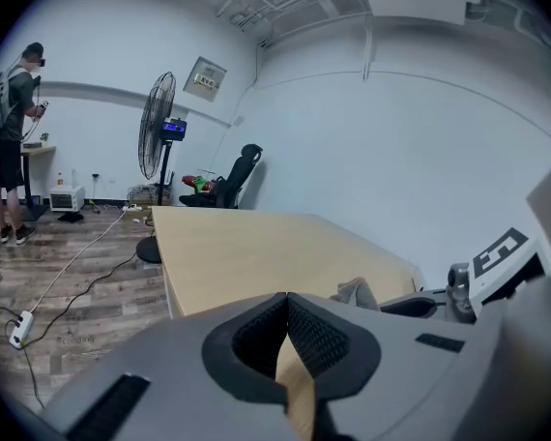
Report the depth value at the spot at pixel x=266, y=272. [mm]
Depth: 281 millimeters.
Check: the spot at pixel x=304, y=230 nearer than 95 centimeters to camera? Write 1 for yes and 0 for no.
1
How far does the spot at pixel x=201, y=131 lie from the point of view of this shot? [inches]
70.1 inches or so.
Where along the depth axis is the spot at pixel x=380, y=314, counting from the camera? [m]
0.065 meters.
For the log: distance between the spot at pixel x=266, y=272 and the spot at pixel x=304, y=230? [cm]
Straight line: 35.5 centimeters.
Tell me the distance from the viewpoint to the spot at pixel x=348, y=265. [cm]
Approximately 40.9 centimeters.
